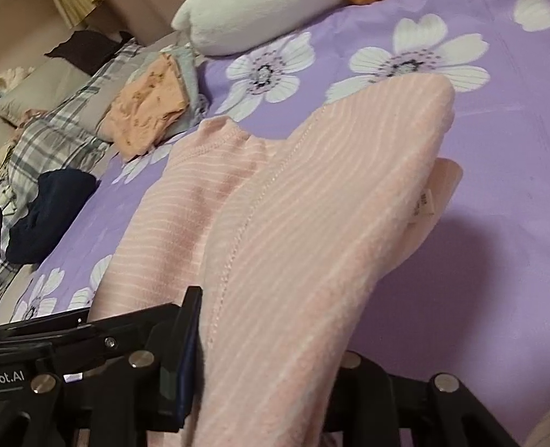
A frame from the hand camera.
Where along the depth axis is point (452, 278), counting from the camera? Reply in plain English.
The camera is separated from point (452, 278) by 19.5 cm.
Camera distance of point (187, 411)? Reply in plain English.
Looking through the camera, point (187, 411) is about 7.1 cm away.
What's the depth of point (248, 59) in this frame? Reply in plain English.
Measured from the camera, point (248, 59) is 62.7 cm away.
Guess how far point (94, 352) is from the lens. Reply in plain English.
From where the picture was taken, point (94, 352) is about 11.3 cm away.
